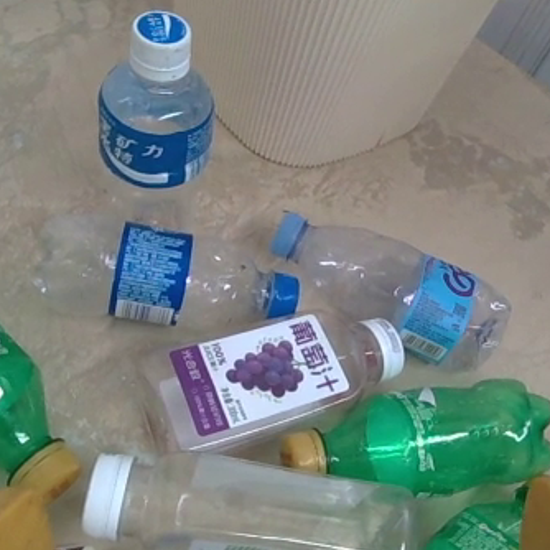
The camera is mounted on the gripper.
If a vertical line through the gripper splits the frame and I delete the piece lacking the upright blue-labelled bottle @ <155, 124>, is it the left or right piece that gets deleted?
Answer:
right
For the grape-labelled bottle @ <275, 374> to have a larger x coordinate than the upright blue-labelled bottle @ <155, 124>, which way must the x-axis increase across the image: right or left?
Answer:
right
